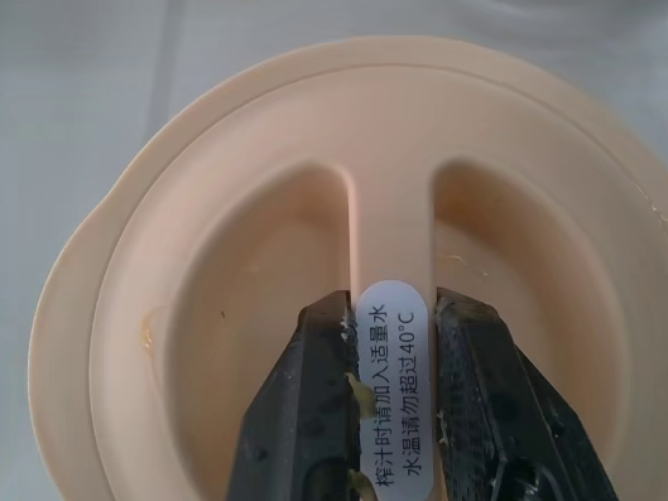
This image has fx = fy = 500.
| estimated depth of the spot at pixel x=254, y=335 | 11.3 centimetres |
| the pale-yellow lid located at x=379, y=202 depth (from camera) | 9.8 centimetres |
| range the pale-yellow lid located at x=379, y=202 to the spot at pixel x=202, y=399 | 5.3 centimetres |
